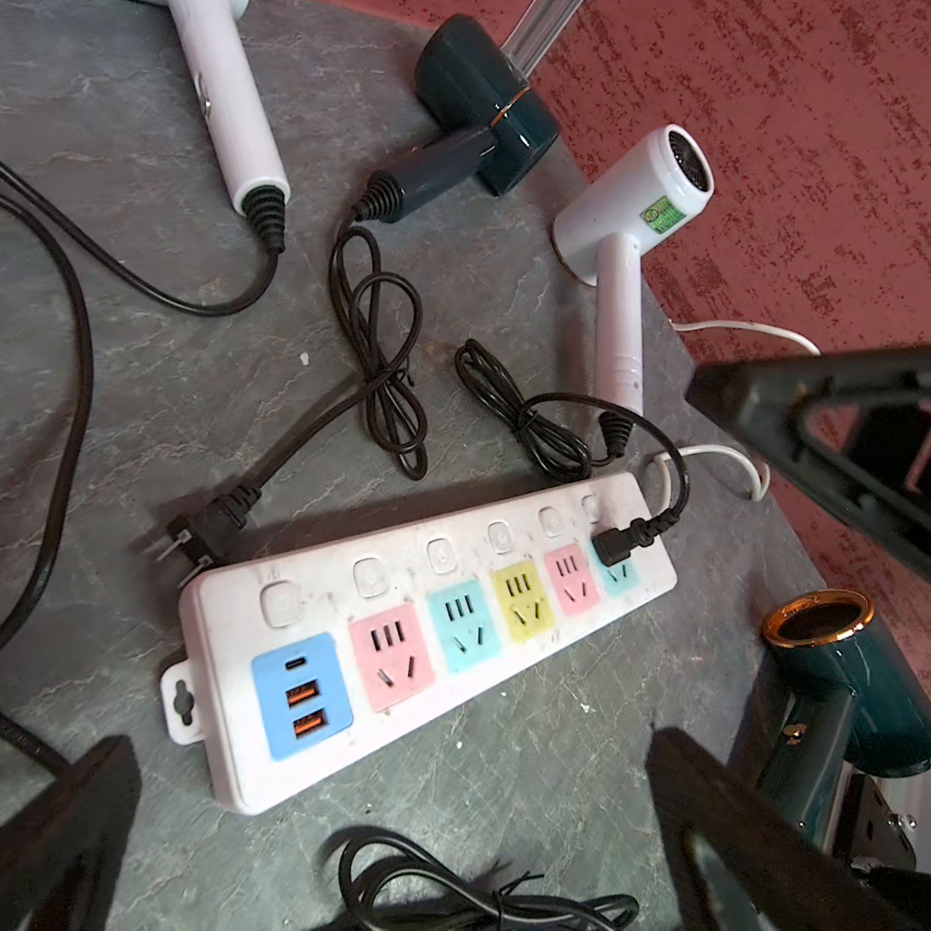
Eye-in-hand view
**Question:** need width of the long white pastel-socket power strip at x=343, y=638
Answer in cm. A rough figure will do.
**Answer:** 8cm

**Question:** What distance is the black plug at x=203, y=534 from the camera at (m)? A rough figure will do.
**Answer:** 0.22m

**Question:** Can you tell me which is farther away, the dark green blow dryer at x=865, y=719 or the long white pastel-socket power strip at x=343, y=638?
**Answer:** the dark green blow dryer

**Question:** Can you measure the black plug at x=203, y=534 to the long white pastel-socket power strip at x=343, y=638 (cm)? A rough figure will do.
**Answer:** 7cm

